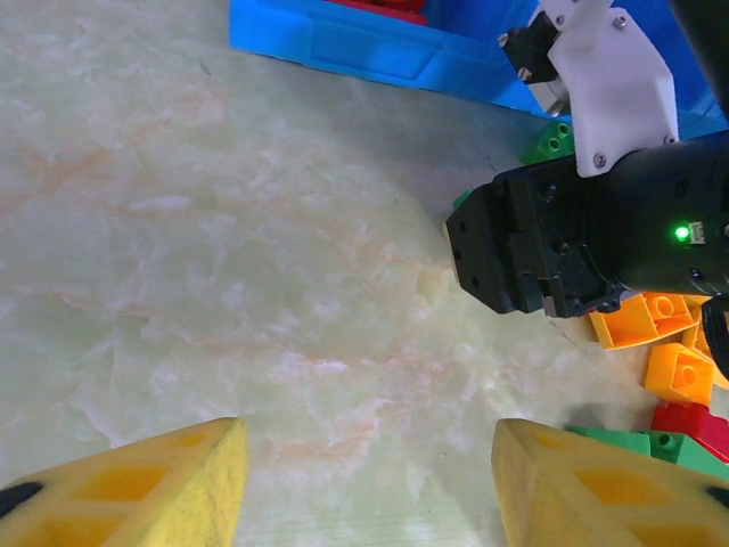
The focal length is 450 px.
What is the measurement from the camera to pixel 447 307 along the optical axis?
269 millimetres

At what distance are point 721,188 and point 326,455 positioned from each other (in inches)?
7.75

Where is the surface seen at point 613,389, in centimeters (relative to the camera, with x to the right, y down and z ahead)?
(16.2, 7.5, 28.9)

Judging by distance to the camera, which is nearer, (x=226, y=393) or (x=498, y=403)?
(x=226, y=393)

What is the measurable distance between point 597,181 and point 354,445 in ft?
0.55

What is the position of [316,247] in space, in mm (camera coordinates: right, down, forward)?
(-27, -14, 254)

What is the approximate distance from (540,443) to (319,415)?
0.17 metres

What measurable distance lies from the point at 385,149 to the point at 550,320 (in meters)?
0.15

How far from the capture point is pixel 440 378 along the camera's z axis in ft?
0.84

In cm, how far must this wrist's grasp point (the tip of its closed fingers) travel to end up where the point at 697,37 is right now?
11.4

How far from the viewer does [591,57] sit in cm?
16.9

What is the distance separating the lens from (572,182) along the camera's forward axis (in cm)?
17.1

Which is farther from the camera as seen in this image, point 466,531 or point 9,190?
point 466,531

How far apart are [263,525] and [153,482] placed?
0.17 meters

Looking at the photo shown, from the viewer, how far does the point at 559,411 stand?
27.3 centimetres

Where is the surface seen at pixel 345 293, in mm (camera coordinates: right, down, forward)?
(-11, 11, 252)

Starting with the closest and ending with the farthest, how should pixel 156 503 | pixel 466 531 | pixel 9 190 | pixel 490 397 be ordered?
1. pixel 156 503
2. pixel 9 190
3. pixel 466 531
4. pixel 490 397

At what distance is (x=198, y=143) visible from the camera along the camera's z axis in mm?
249

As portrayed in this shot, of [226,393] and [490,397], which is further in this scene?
[490,397]

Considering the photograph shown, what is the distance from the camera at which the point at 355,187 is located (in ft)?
0.89

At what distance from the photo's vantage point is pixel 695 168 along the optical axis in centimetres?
13.8

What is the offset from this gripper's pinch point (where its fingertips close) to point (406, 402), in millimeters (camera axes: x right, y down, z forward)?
(22, 42, 151)

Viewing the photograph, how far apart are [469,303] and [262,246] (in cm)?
12.8

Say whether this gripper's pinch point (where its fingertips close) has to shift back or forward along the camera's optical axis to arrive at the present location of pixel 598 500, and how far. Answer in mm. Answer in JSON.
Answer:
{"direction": "back", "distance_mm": 35}

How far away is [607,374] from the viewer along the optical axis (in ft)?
0.95

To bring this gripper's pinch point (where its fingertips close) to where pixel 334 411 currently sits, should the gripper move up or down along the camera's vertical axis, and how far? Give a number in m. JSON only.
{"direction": "down", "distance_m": 0.043}

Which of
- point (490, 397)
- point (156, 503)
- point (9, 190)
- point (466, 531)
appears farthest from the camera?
point (490, 397)
